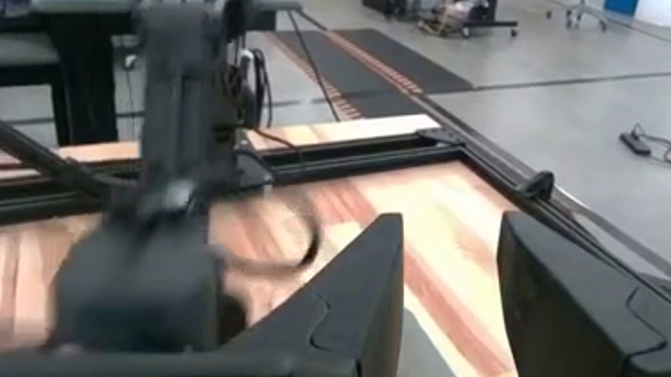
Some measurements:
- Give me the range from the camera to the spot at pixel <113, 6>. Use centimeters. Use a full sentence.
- The spot at pixel <113, 6> has a depth from the camera of 98.6 cm.
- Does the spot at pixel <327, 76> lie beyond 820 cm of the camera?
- No
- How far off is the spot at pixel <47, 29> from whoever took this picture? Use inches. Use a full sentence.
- The spot at pixel <47, 29> has a depth from the camera of 39.9 in.
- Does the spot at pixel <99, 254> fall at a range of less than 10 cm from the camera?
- No
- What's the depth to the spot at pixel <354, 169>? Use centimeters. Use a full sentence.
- The z-distance from the camera to the spot at pixel <354, 169> is 82.0 cm.
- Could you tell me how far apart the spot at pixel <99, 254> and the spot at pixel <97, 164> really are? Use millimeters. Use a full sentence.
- In the real scene, the spot at pixel <99, 254> and the spot at pixel <97, 164> are separated by 556 mm, point to point.
